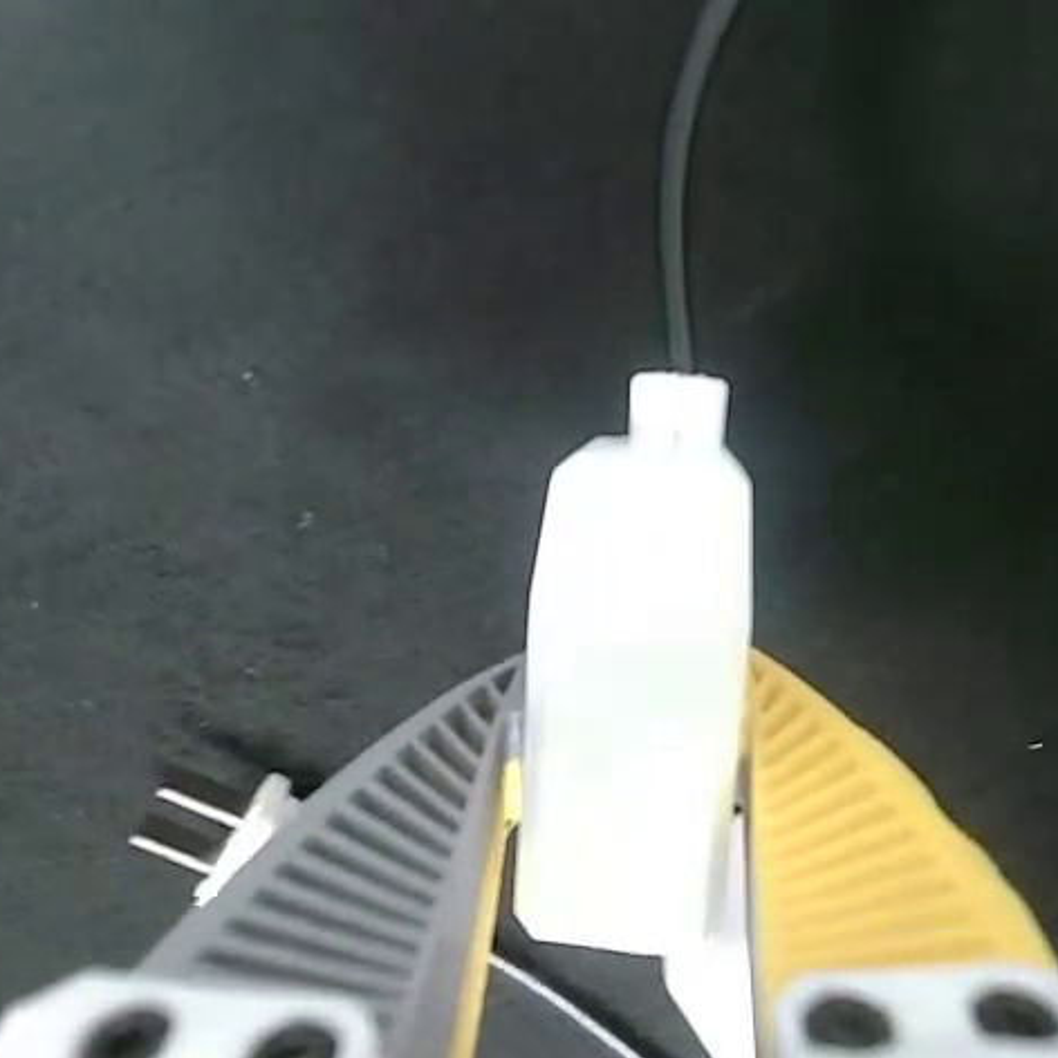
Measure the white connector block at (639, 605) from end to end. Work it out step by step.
Physical span ≈ 5.8 cm
Edges: (624, 950), (650, 375)
Span in pixels = √((650 − 624)² + (950 − 375)²) = 576 px
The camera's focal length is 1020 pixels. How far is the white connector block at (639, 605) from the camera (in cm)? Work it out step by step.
Depth = focal length × physical span / span in pixels = 1020 × 5.8 / 576 = 10.3 cm
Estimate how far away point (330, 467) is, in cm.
15.0
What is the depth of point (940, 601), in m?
0.156
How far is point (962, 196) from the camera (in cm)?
13.2
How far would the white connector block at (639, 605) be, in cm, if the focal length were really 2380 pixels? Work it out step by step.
Depth = focal length × physical span / span in pixels = 2380 × 5.8 / 576 = 24.0 cm
